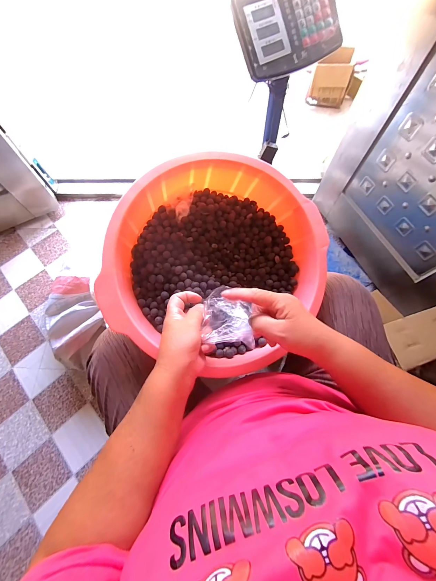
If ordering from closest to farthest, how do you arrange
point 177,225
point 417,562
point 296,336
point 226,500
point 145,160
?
point 417,562, point 226,500, point 296,336, point 177,225, point 145,160

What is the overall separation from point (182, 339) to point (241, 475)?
15.4 cm

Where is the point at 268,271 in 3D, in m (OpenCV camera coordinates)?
(0.099, -0.038, 0.492)

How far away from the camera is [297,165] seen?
6.752 ft

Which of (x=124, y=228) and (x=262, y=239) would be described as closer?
(x=124, y=228)

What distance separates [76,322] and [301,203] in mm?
665

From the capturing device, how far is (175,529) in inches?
7.34

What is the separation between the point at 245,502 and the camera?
189 millimetres

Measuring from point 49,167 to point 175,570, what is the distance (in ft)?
4.35

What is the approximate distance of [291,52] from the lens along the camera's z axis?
0.51 meters

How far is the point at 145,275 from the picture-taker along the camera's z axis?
0.45m

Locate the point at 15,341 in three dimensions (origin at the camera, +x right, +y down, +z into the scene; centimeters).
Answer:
(-73.5, 18.3, 87.3)

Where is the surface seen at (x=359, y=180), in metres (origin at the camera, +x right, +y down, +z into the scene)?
(0.465, -0.363, 0.817)

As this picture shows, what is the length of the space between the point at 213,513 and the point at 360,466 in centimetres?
11.1

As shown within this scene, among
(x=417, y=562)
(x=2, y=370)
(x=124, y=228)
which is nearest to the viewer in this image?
(x=417, y=562)

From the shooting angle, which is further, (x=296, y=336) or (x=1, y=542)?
(x=1, y=542)

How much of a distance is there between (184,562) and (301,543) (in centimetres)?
7.7

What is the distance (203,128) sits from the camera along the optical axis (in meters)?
1.22

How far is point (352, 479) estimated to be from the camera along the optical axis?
175 millimetres

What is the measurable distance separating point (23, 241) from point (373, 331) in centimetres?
128.7

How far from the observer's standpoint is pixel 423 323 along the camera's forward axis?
673 millimetres

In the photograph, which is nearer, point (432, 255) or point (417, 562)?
point (417, 562)

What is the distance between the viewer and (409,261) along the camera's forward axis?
2.544 feet
